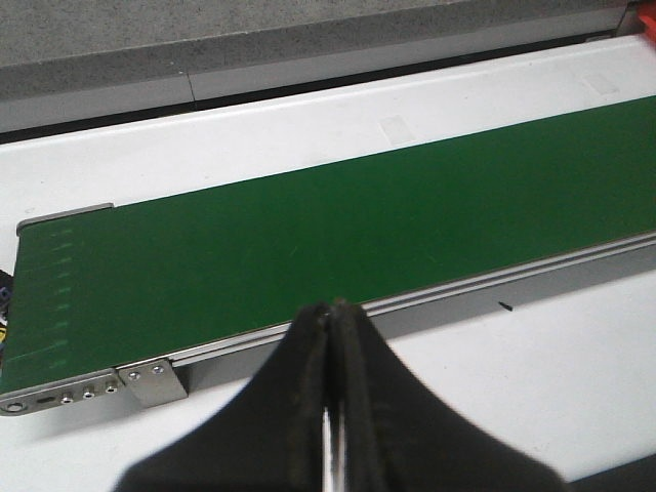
Q1. Which one is closer to the lens, point (462, 350) or point (28, 330), in this image?
A1. point (28, 330)

Q2. Which one is closer to the lens, point (299, 113) or point (23, 366), in this image?
A2. point (23, 366)

Q3. Which one is closer to the lens, point (570, 421) or point (188, 68), in this image?
A3. point (570, 421)

Q4. Has point (113, 477) got more than 20cm of space between it and the camera? (Y/N)
A4. Y

